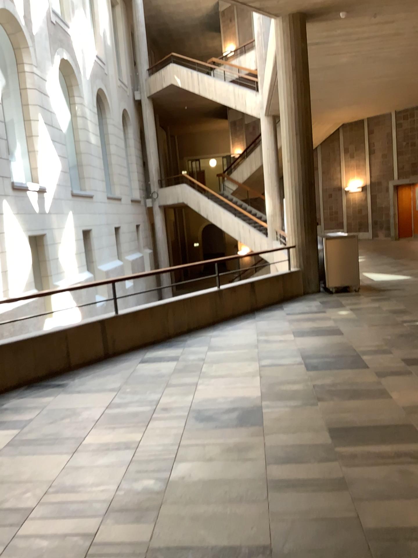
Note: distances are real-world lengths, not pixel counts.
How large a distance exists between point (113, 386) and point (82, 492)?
72.6 inches

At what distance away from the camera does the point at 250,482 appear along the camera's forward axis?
277 cm

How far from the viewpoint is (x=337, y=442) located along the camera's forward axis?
3129 mm

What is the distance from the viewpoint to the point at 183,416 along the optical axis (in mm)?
3740

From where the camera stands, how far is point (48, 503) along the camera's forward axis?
107 inches

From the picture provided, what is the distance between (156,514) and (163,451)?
0.67m

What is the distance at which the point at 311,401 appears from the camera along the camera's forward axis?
150 inches

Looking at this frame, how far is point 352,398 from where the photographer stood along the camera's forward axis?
3.81 meters

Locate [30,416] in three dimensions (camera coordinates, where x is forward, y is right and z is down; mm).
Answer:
(4043, -1538, 1241)

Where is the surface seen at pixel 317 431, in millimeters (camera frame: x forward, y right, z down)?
(3299, 776, 1120)

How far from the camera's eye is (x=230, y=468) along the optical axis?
2.92 metres

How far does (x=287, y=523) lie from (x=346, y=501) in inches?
14.5

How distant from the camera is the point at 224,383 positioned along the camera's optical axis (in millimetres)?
4387

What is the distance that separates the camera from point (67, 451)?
11.0 feet

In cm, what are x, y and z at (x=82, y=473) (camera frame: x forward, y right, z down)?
(303, -81, 130)
